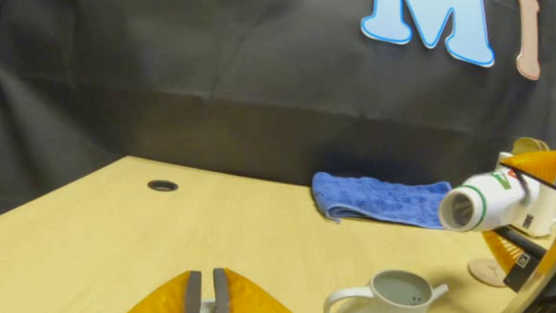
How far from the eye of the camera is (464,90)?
0.67m

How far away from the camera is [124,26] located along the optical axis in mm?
577

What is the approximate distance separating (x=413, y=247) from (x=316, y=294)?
246mm

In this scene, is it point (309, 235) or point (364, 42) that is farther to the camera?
point (364, 42)

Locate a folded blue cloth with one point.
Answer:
(377, 200)

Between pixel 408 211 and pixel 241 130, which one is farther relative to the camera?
pixel 241 130

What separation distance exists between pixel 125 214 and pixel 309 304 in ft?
0.99

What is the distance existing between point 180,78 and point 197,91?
1.99 inches

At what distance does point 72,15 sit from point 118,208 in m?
0.54

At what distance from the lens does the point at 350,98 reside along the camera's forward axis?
0.68m

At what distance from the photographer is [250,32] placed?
0.62 metres

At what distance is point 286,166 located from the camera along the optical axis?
71.4 cm

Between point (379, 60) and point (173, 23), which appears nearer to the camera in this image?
point (173, 23)

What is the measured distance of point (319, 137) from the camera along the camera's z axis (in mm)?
695

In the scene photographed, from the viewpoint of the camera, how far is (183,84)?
63.4 cm

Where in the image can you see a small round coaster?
(486, 272)

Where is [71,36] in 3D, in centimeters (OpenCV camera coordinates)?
(-47.2, -32.7, 55.7)

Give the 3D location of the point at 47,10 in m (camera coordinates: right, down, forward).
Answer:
(-0.538, -0.412, 0.516)

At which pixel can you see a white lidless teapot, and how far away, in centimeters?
[388, 311], 20.8 centimeters

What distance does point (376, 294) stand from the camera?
0.719ft
